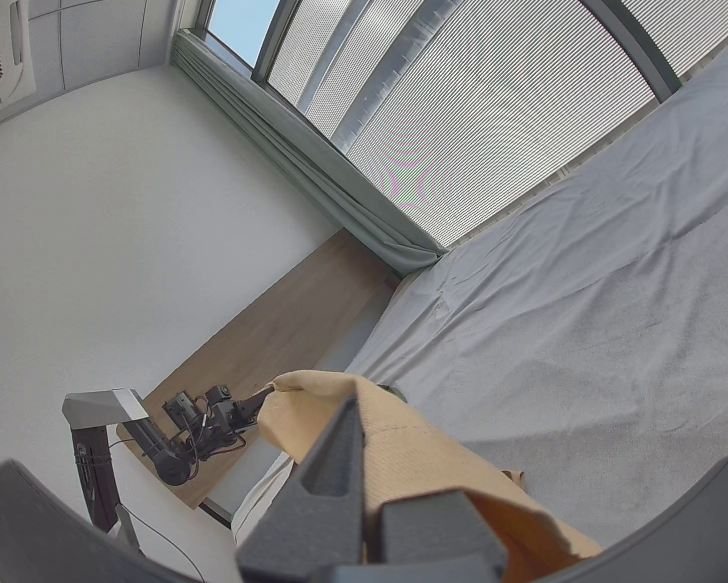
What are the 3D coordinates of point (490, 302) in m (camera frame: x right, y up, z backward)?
(0.332, -0.035, -0.645)

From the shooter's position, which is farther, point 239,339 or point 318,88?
point 318,88

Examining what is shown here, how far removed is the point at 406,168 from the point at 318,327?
89.6 centimetres

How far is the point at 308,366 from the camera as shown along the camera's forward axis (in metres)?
1.095

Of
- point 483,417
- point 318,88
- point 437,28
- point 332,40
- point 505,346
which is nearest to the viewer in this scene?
point 483,417

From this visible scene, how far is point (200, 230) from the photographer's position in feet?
3.649

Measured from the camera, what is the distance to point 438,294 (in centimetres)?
96.6

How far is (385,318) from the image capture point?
123.5 centimetres

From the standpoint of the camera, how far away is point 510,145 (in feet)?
3.024

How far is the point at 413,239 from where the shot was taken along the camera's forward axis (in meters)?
1.356

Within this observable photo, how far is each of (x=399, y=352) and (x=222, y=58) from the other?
6.625 feet

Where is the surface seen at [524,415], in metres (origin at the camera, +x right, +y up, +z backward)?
(0.237, -0.191, -0.336)

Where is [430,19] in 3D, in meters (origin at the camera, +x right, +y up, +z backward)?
(0.287, 1.141, -0.728)

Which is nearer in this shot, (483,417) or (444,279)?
(483,417)

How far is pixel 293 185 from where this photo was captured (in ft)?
4.935

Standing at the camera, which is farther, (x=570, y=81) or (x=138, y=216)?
(x=138, y=216)

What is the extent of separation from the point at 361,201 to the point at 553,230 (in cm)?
94.9

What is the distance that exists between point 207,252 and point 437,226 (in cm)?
116.4

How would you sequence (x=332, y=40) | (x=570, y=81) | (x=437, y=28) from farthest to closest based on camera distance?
(x=332, y=40)
(x=437, y=28)
(x=570, y=81)

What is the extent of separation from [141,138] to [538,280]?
199.3 cm

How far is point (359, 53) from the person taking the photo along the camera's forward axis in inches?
37.74

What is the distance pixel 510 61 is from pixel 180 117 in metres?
1.892

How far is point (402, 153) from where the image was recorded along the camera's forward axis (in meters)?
1.183
